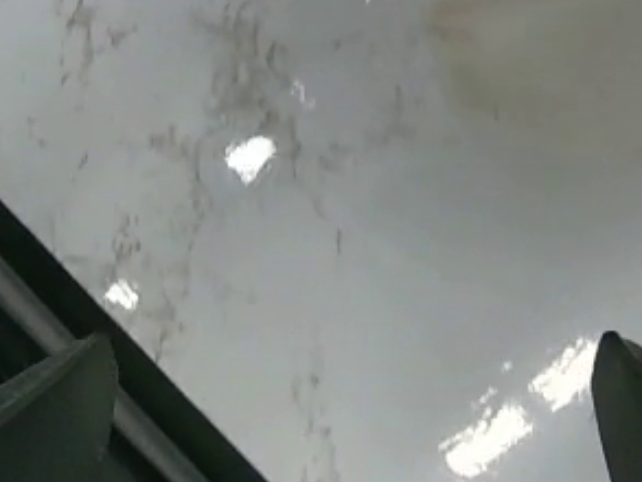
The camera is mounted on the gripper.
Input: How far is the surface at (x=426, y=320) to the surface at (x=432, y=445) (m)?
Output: Somewhere around 0.033 metres.
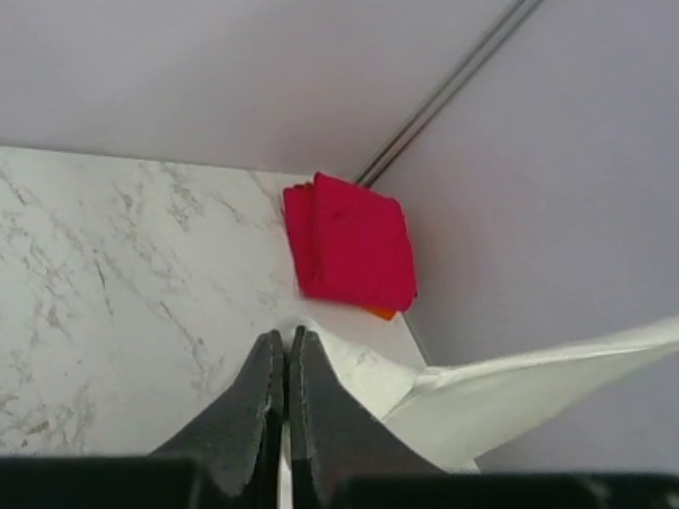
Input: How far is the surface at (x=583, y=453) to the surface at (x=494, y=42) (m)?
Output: Somewhere around 0.644 metres.
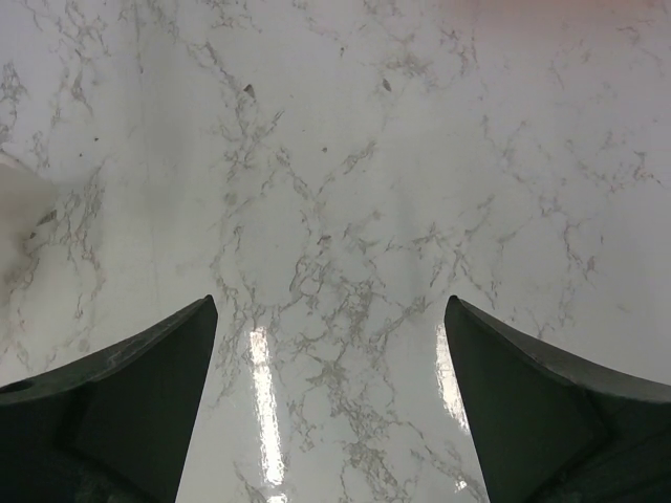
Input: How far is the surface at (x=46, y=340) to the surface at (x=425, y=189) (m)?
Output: Somewhere around 0.378 metres.
